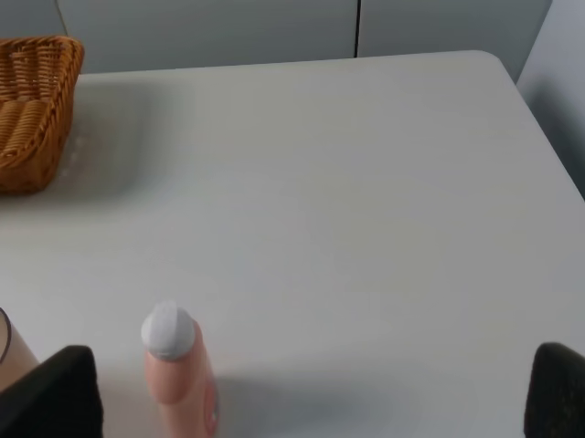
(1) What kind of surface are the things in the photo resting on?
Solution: They are on a plain, smooth, pale tabletop.
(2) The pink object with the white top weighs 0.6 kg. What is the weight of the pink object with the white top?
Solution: The pink object with the white top weighs 0.6 kg.
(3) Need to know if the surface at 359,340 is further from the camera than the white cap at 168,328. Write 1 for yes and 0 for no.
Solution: 1
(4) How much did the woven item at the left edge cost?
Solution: Can't tell from the photo.
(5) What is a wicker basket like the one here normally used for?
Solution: Holding or carrying things.
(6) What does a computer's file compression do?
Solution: It makes files take up less storage space.
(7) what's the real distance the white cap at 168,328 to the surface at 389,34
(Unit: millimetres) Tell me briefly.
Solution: The 3D distance between the white cap at 168,328 and the surface at 389,34 comes to 605 millimetres.
